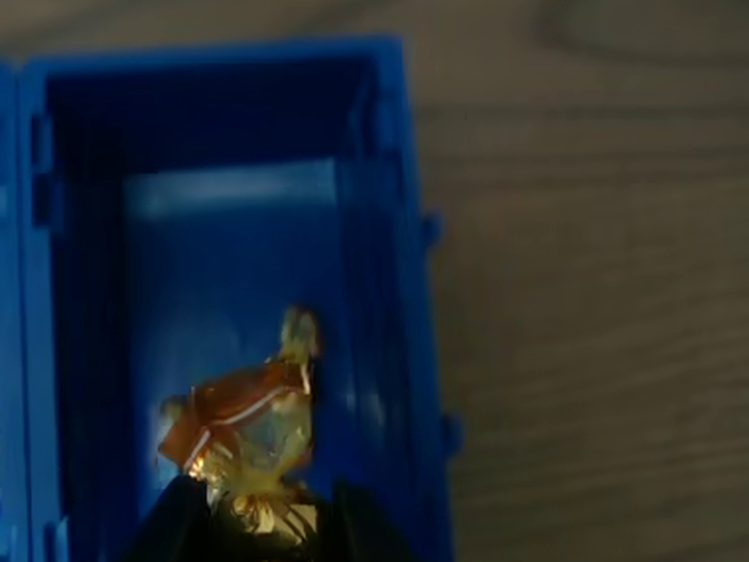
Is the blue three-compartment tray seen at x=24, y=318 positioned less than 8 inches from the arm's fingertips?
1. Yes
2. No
1
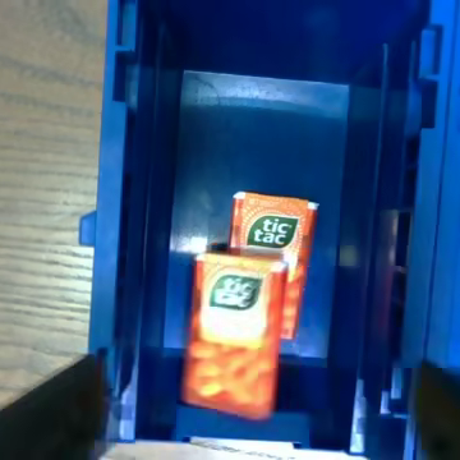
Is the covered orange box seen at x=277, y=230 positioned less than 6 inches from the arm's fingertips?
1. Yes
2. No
1
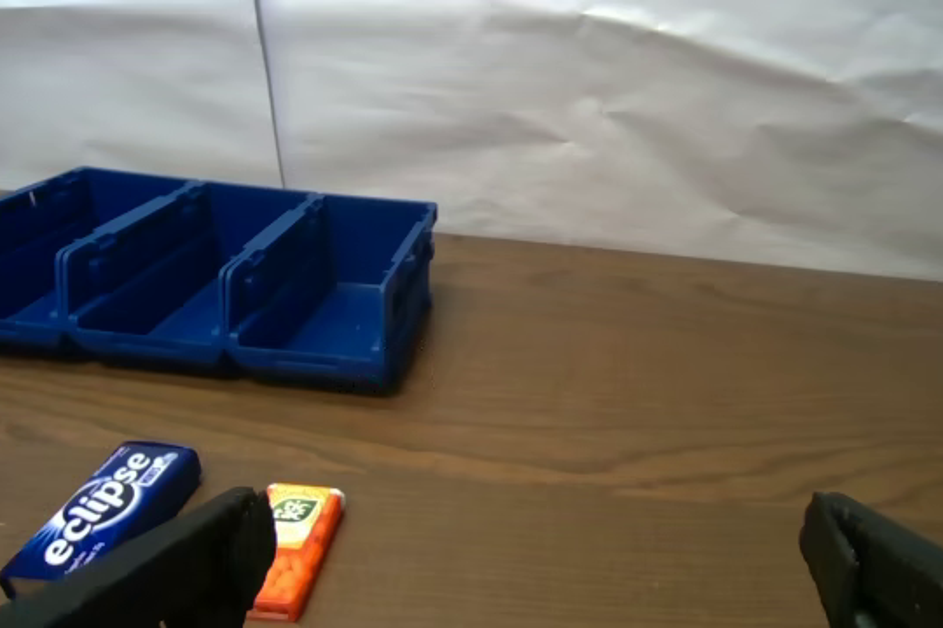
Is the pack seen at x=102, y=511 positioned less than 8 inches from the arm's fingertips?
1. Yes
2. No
2
